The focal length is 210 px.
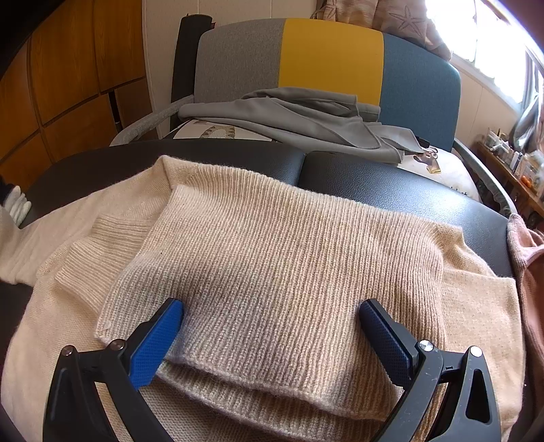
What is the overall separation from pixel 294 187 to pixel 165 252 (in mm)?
102

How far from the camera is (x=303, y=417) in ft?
0.24

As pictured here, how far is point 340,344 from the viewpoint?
90 millimetres

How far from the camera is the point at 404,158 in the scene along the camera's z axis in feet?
1.55

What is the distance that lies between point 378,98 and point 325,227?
73.8cm

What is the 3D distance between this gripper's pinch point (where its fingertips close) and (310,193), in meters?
0.08

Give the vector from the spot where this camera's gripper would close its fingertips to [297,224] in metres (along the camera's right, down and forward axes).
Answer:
(0.016, -0.045, 0.004)

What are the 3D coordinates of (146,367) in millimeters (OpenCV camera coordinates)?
(-48, 50, 59)

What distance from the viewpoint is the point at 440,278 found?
0.351 feet

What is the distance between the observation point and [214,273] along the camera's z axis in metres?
0.11

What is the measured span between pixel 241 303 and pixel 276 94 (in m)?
0.71

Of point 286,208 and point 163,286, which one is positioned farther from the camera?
point 286,208

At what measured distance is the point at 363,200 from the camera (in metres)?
0.20

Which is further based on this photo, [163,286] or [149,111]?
[149,111]

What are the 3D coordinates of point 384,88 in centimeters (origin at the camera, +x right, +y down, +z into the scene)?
(40.7, -54.0, 52.7)

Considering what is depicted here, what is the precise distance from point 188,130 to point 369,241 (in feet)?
2.07

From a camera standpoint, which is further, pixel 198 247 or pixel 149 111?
pixel 149 111

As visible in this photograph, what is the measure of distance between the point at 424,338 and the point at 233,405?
0.10 m

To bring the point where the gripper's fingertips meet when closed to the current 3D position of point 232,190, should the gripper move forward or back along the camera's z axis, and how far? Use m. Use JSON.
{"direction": "forward", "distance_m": 0.026}

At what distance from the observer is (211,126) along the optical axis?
1.823 ft

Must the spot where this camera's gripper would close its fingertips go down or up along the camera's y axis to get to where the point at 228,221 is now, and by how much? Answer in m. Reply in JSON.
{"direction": "up", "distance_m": 0.047}

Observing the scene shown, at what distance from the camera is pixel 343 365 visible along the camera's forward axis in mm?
84

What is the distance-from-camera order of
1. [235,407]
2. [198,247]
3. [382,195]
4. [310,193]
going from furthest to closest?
[382,195] → [310,193] → [198,247] → [235,407]

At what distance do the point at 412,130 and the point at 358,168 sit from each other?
24.32 inches

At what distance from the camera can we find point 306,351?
3.40 inches

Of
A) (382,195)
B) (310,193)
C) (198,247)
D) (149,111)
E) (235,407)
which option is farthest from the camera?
(149,111)

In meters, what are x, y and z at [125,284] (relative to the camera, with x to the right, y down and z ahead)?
(-0.086, 0.027, 0.100)
